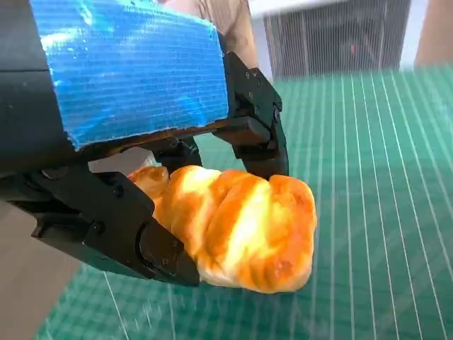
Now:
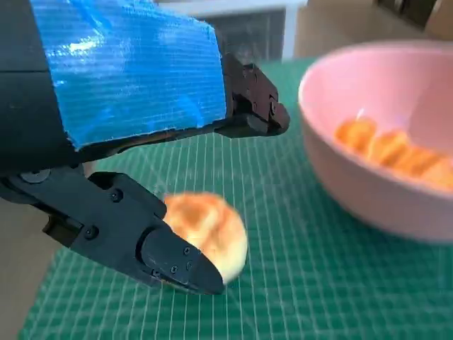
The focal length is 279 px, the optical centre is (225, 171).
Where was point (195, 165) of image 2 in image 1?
hidden
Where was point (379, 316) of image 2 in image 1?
out of view
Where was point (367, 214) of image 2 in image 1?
out of view
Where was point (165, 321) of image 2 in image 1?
out of view
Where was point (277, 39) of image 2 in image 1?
[398, 29]
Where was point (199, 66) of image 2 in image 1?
moved
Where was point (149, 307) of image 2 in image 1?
out of view
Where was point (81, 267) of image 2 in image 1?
out of view
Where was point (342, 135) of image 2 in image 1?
out of view
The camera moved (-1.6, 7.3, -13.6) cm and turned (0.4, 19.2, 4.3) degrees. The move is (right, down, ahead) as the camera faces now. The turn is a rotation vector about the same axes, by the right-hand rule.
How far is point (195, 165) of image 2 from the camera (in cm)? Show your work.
Same point in image 1: hidden, so can't triangulate
Depth: about 30.2 cm
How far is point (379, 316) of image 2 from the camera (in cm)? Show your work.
Same point in image 1: out of view, so can't triangulate
Depth: about 18.3 cm
